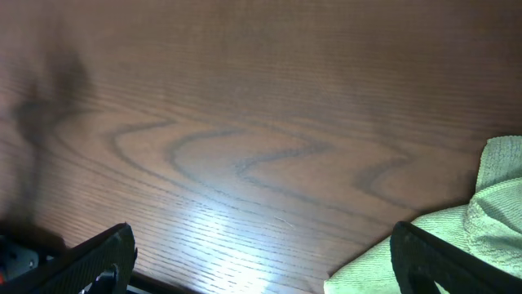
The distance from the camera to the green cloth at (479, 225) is 231 millimetres.
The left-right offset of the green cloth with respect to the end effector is 194 millimetres to the right.
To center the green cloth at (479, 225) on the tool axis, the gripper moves 194 millimetres to the right and 89 millimetres down.
